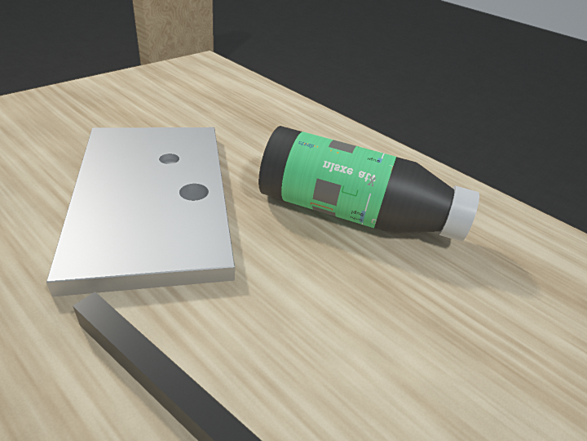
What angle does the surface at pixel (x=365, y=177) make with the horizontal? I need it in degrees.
43
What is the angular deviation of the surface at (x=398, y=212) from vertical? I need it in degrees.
10
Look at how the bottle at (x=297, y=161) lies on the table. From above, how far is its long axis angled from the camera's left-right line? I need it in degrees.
20
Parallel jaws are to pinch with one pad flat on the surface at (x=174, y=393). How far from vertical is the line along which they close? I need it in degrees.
0
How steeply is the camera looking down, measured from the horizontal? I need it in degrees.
40
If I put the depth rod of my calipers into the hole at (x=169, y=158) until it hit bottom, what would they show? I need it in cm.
0.4
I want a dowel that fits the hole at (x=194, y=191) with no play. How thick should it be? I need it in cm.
1.7
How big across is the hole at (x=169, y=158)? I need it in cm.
1.3
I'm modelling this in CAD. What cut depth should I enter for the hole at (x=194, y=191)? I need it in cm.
0.9
